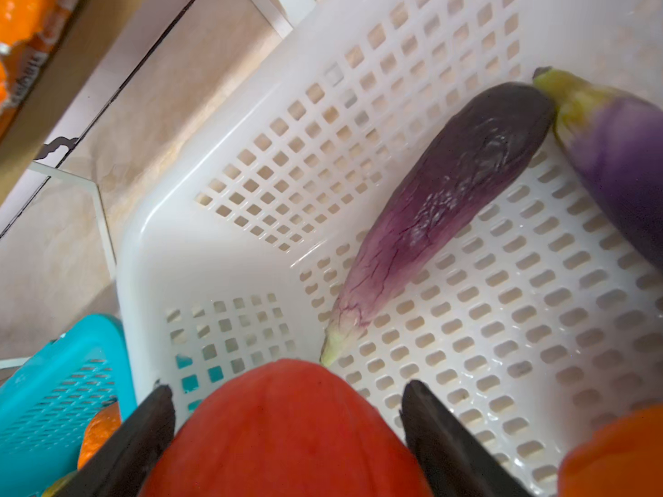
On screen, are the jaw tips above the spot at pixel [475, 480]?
Yes.
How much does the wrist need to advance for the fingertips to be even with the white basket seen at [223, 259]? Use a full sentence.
The forward offset of the white basket seen at [223, 259] from the gripper's fingertips along the tool axis is 4 inches.
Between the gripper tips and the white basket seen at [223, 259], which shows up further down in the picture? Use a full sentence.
The gripper tips are further down in the picture.
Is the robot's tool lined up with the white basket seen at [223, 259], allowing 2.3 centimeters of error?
No.
